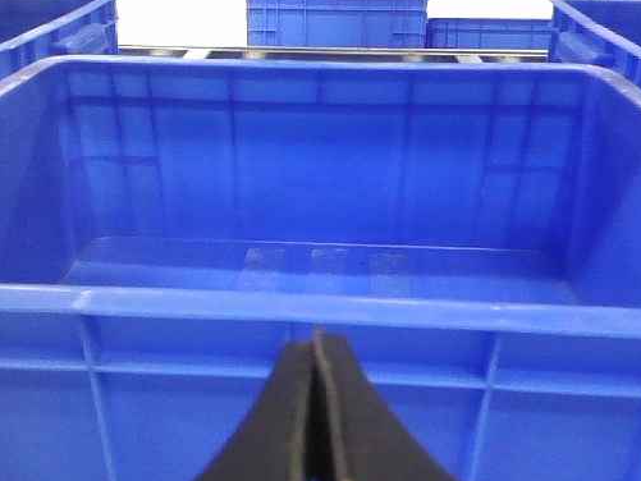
How far ahead of the fingertips, along the approach axis, is the empty blue box at (319,305) (m)? Answer in a sentence.
Answer: The forward distance from the fingertips along the gripper's pointing direction to the empty blue box at (319,305) is 0.091 m.
distance left right from fingers to the empty blue box at (319,305) (m)? Answer in a sentence.
Answer: Lining my fingers up with the empty blue box at (319,305) takes a sideways move of 0.002 m to the right.
